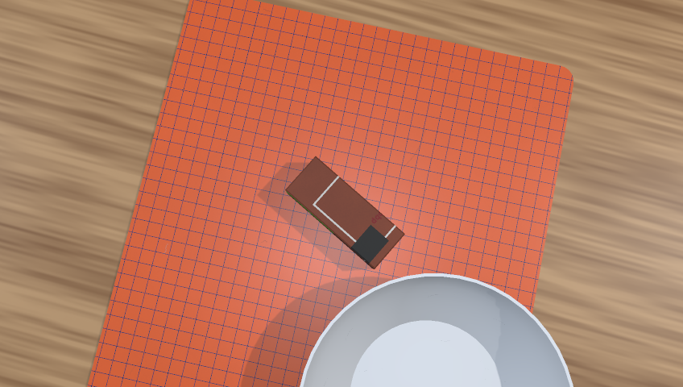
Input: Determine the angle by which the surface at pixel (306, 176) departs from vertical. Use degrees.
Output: 90°.
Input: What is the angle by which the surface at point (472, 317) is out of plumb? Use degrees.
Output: 40°.
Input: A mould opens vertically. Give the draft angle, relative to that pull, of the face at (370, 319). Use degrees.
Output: 39°.
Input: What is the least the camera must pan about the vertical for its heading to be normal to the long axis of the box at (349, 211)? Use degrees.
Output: 41°.
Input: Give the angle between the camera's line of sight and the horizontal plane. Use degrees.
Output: 83°.
